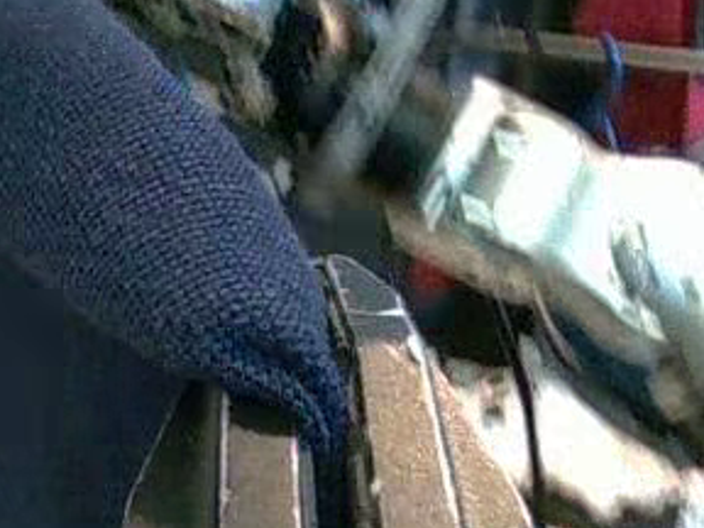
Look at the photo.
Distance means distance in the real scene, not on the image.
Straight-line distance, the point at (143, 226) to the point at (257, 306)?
0.014 m
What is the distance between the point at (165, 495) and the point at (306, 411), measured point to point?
0.013 m
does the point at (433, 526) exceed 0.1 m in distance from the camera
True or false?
False
